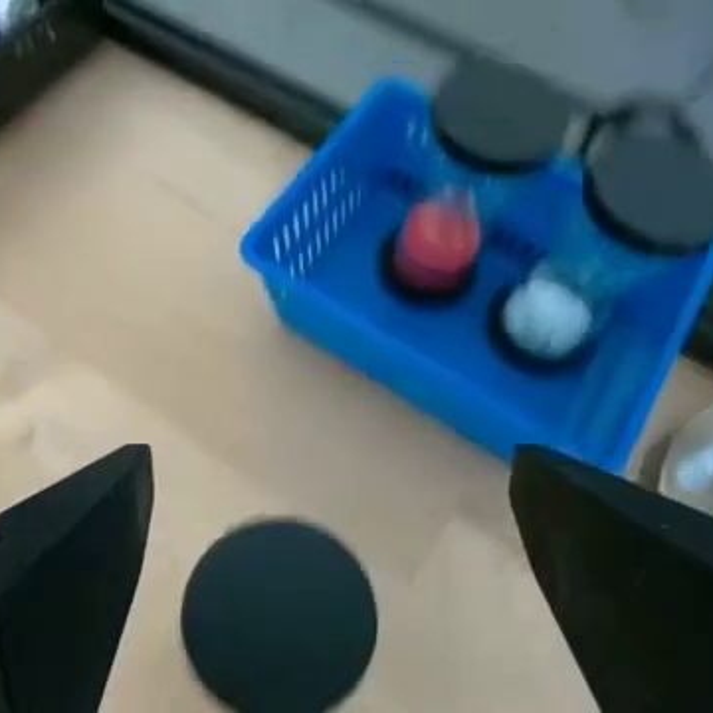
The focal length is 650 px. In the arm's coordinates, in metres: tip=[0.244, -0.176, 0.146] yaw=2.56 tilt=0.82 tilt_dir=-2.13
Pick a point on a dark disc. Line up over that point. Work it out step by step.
Dark disc: pixel (280, 612)
Going straight down, the gripper lands at: (318, 529)
Gap right in the image ≈ -0.009 m
Gap up in the image ≈ -0.019 m
Image right, in the arm's axes = (cos(yaw), sin(yaw)) = (cos(2.56), sin(2.56)) = (-0.836, 0.549)
Image up, in the arm's axes = (-sin(yaw), cos(yaw)) = (-0.549, -0.836)
Move = gap right · image right + gap up · image up = -0.009 · (-0.836, 0.549) + (-0.019) · (-0.549, -0.836) = (0.018, 0.011) m
Goal = tip + move = (0.244, -0.176) + (0.018, 0.011) = (0.262, -0.165) m
Length of the move = √(0.018² + 0.011²) = 0.021 m
Lined up to begin with (within 0.02 m)? 0.021 ≥ 0.02, so no
